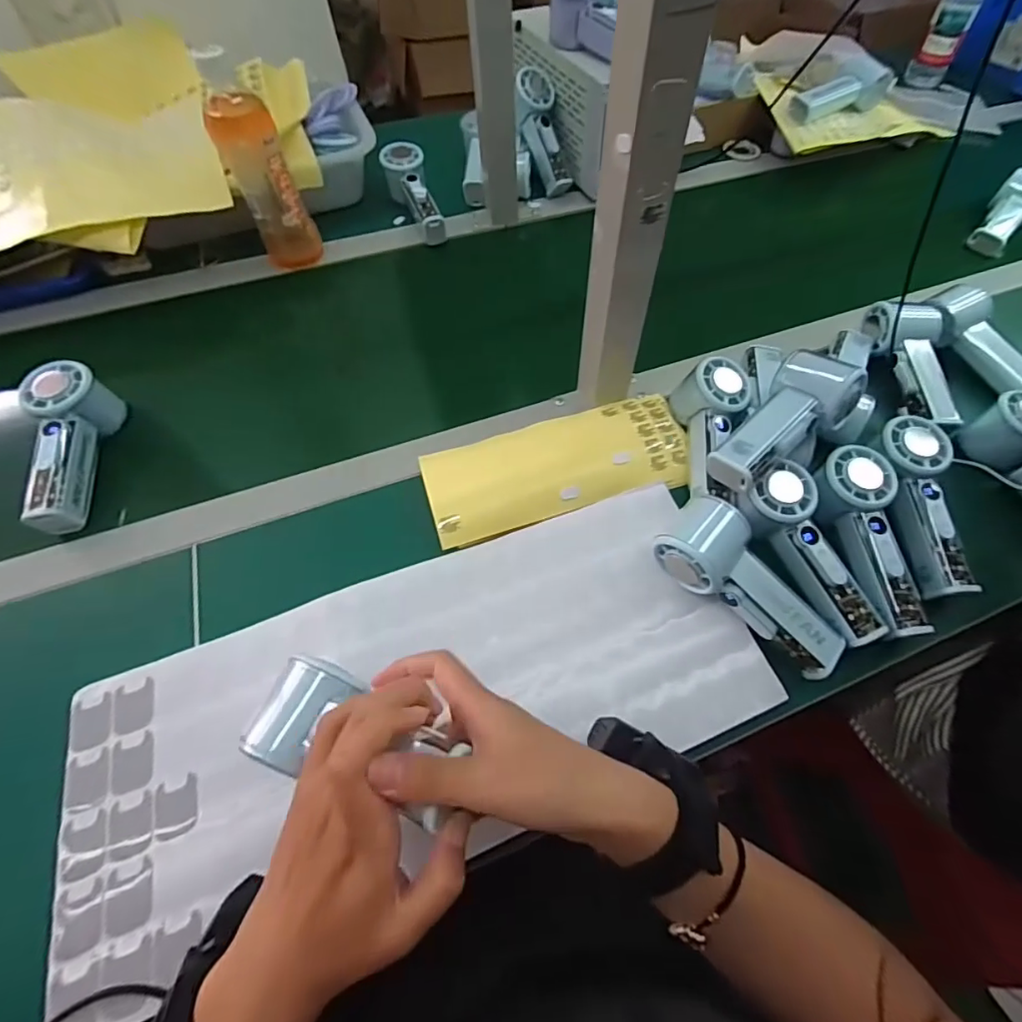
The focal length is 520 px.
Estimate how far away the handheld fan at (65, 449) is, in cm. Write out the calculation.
Edges: (71, 360), (75, 534)
Actual span ~ 15.6 cm
Apparent span = sqrt((75 - 71)**2 + (534 - 360)**2) = 174 px
Distance = focal length * actual span / apparent span = 520 * 15.6 / 174 = 46.6 cm
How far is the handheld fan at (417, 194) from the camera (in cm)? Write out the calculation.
Edges: (396, 142), (431, 246)
Actual span ~ 14.7 cm
Apparent span = sqrt((431 - 396)**2 + (246 - 142)**2) = 110 px
Distance = focal length * actual span / apparent span = 520 * 14.7 / 110 = 69.5 cm
